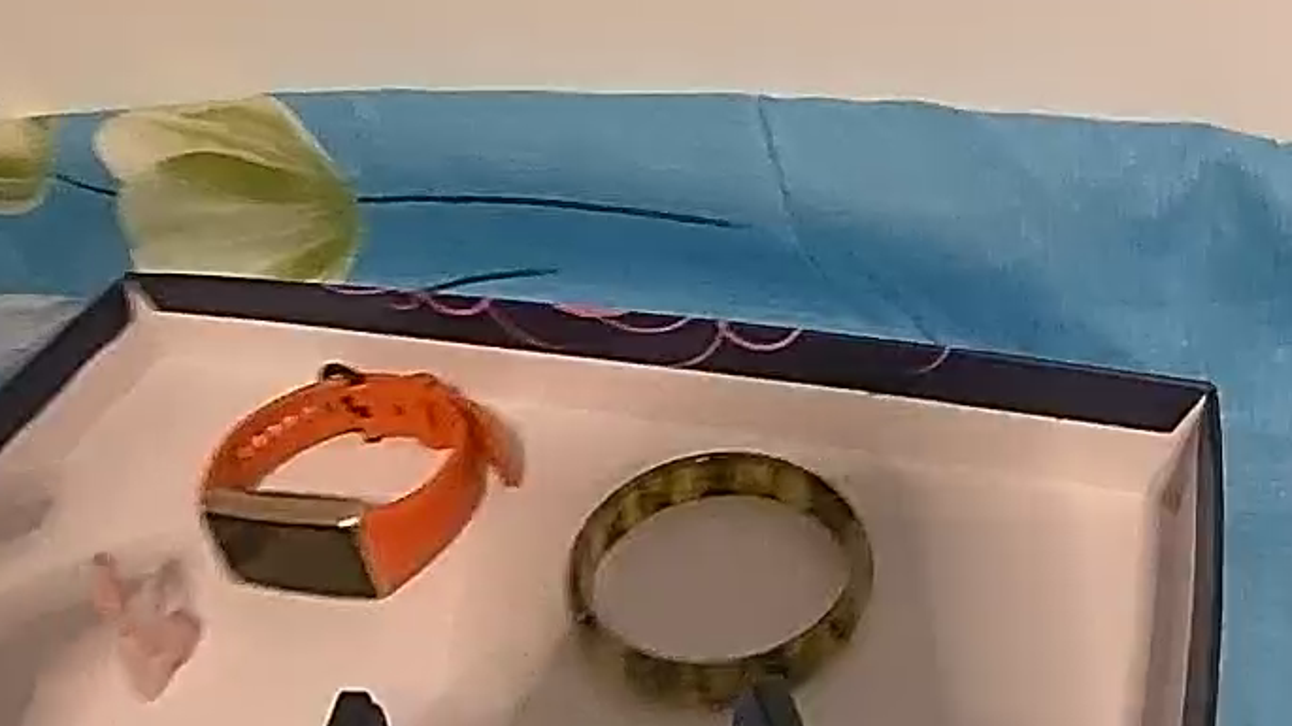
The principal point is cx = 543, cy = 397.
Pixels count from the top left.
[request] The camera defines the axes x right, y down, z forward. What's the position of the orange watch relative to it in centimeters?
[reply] (-5.9, 2.3, 24.4)
